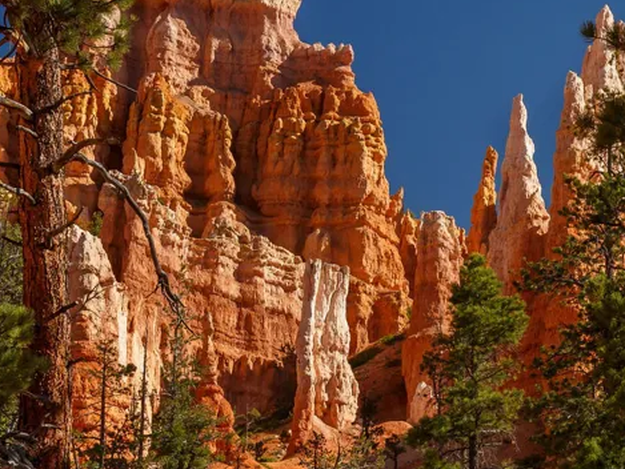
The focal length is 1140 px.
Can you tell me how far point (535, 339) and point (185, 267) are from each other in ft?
83.0

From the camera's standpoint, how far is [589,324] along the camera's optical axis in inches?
1134

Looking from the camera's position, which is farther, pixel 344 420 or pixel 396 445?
pixel 344 420

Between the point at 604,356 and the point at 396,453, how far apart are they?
1062 inches

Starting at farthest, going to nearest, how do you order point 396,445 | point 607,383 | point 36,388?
point 396,445
point 607,383
point 36,388

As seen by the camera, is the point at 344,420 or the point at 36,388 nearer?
the point at 36,388

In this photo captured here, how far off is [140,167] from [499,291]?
46.1 m

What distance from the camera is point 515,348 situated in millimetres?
48738

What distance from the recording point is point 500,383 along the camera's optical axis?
3453cm

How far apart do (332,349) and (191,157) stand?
85.1 feet

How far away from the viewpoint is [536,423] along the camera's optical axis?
128 ft

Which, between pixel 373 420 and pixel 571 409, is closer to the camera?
pixel 571 409

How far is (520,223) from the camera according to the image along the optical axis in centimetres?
5747

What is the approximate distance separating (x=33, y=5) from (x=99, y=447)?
2766cm

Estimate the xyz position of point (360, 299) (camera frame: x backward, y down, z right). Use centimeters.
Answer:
(-7700, 427, 331)

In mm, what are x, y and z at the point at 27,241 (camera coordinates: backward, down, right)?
(-11769, 50, -2724)

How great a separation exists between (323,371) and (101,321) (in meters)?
14.1

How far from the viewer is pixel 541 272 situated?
34190 millimetres

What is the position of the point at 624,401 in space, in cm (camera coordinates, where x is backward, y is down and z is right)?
(-1860, 278, 515)

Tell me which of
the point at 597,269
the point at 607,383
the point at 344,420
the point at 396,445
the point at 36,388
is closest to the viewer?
the point at 36,388

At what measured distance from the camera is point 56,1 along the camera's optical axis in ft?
34.3

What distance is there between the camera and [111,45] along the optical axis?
11.8 m

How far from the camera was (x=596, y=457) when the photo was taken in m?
21.2
